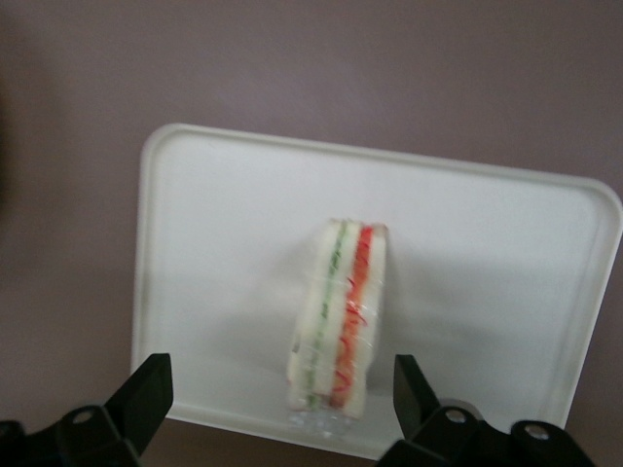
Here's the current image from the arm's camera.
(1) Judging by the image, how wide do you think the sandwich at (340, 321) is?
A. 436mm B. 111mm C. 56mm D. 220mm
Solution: C. 56mm
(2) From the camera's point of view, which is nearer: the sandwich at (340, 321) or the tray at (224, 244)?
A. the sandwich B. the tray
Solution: A. the sandwich
